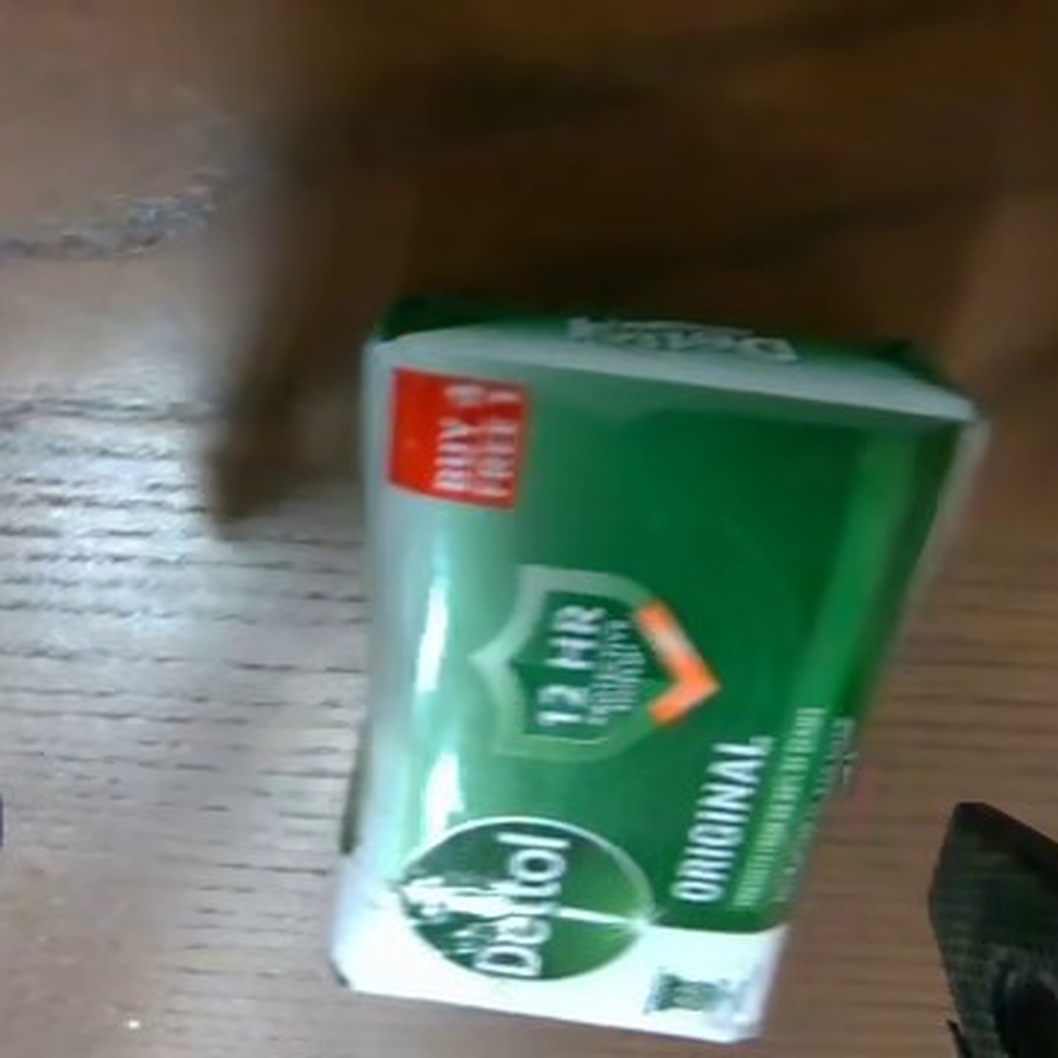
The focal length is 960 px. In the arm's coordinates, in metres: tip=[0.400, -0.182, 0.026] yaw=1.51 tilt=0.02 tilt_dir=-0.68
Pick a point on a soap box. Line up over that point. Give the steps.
Soap box: pixel (645, 677)
Spot straight below the gripper: (457, 823)
Offset right in the image ≈ 0.018 m
Offset up in the image ≈ 0.019 m
Image right, in the arm's axes = (cos(yaw), sin(yaw)) = (cos(1.51), sin(1.51)) = (0.061, 0.998)
Image up, in the arm's axes = (-sin(yaw), cos(yaw)) = (-0.998, 0.061)
Move = offset right × image right + offset up × image up = 0.018 × (0.061, 0.998) + 0.019 × (-0.998, 0.061) = (-0.018, 0.019) m
Goal = tip + move = (0.400, -0.182) + (-0.018, 0.019) = (0.382, -0.163) m
Distance to move = √((-0.018)² + 0.019²) = 0.026 m
Lined up before moving (within 0.02 m)? 0.026 ≥ 0.02, so no
